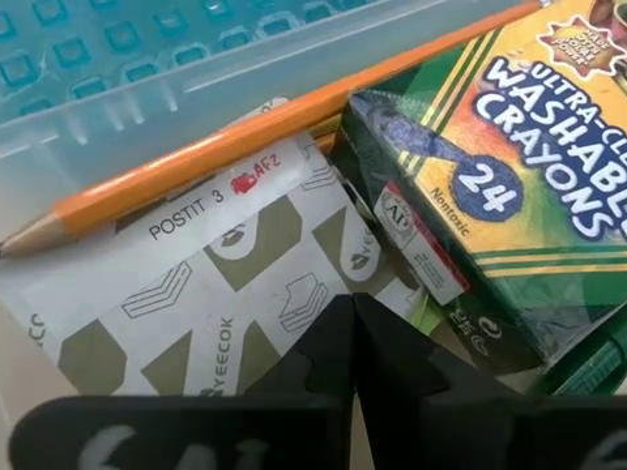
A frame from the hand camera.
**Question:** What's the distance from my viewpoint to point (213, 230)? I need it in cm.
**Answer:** Around 11 cm.

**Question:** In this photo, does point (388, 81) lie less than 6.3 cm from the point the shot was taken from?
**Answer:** no

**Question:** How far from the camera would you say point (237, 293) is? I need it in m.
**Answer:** Roughly 0.11 m from the viewpoint.

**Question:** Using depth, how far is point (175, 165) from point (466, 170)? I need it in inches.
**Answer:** It comes to 3 in.

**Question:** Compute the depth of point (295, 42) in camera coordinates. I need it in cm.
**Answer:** Maybe 15 cm.

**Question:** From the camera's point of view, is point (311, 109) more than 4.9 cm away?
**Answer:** yes

